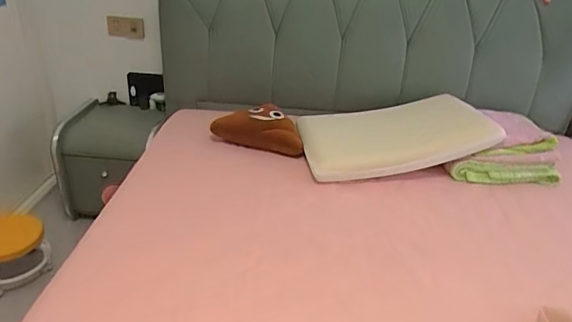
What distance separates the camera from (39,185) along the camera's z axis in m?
2.078

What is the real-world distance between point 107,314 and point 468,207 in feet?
3.551

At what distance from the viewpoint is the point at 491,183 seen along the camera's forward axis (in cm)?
148.6

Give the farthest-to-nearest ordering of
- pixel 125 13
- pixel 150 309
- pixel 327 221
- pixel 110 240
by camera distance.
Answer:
pixel 125 13
pixel 327 221
pixel 110 240
pixel 150 309

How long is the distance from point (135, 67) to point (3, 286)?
3.806 feet

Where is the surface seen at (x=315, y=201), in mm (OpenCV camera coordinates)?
(90, 122, 1320)

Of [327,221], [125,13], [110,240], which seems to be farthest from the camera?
[125,13]

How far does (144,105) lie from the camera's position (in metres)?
2.236

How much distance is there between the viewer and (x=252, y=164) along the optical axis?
5.047ft

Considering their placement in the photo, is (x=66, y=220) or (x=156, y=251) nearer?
(x=156, y=251)

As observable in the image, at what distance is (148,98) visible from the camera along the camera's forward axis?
2154 millimetres

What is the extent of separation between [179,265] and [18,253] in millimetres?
886

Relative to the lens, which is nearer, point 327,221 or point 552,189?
point 327,221

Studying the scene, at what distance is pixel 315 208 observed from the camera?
1299mm

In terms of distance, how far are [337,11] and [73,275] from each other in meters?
1.279

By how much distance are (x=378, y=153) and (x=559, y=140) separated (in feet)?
2.027

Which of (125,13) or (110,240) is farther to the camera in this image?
(125,13)

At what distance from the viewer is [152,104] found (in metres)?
2.143

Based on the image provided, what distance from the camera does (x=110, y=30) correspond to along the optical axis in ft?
6.928

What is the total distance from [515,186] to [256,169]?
0.875 metres

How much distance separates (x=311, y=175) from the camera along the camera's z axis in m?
1.428

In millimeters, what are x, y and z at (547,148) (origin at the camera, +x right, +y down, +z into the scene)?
(884, -42, 1485)

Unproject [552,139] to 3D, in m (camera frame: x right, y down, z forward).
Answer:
(0.906, -0.072, 1.496)
